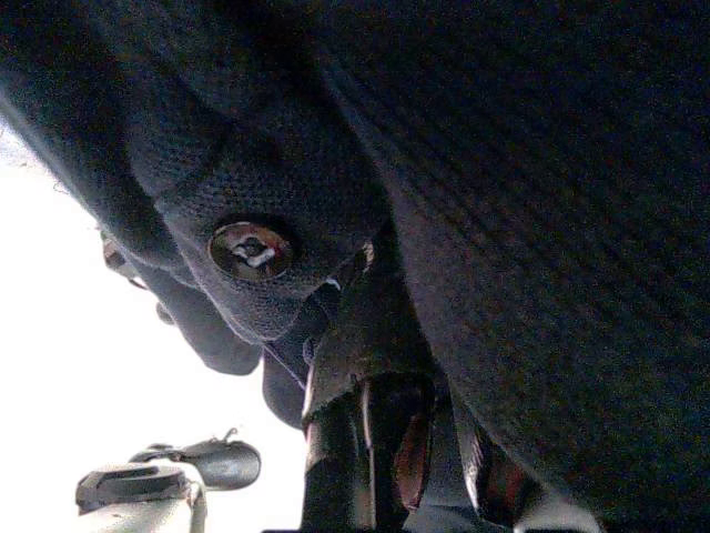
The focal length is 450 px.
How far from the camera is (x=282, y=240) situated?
0.216 ft

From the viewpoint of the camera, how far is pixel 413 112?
5.1 cm

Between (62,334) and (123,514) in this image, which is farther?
(62,334)

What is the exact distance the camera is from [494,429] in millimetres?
55

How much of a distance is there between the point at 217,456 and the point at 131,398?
147 millimetres

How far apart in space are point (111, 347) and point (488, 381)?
0.688 metres

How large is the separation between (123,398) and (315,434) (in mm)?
662

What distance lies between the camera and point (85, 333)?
62.6cm

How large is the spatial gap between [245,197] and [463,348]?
0.113 feet

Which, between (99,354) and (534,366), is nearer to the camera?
(534,366)

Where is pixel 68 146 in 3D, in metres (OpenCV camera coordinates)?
(-0.041, -0.017, 0.064)

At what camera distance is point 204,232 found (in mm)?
63

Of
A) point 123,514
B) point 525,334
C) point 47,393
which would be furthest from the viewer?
point 47,393

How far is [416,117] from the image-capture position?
5.1 centimetres

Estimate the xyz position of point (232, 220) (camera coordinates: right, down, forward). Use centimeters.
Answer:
(-1.7, -0.6, 6.2)

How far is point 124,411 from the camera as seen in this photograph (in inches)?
24.17

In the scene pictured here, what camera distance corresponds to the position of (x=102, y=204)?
0.069m

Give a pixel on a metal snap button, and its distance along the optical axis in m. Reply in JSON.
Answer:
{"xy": [250, 248], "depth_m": 0.065}
